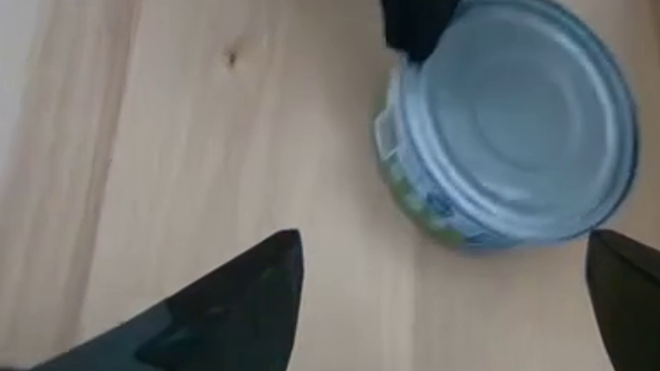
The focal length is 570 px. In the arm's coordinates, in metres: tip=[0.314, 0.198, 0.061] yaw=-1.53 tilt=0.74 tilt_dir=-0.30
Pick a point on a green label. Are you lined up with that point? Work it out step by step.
Green label: at (436, 209)
Spot straight below the gripper: (364, 298)
Offset right in the picture ≈ 0.016 m
Offset up in the picture ≈ 0.024 m
Picture right, in the arm's axes = (cos(yaw), sin(yaw)) = (cos(-1.53), sin(-1.53)) = (0.041, -0.999)
Picture up, in the arm's axes = (-sin(yaw), cos(yaw)) = (0.999, 0.041)
Move = offset right × picture right + offset up × picture up = 0.016 × (0.041, -0.999) + 0.024 × (0.999, 0.041) = (0.025, -0.015) m
Goal = tip + move = (0.314, 0.198) + (0.025, -0.015) = (0.339, 0.183) m
Length of the move = √(0.025² + (-0.015)²) = 0.029 m
Lined up (within 0.02 m)? 0.029 ≥ 0.02, so no
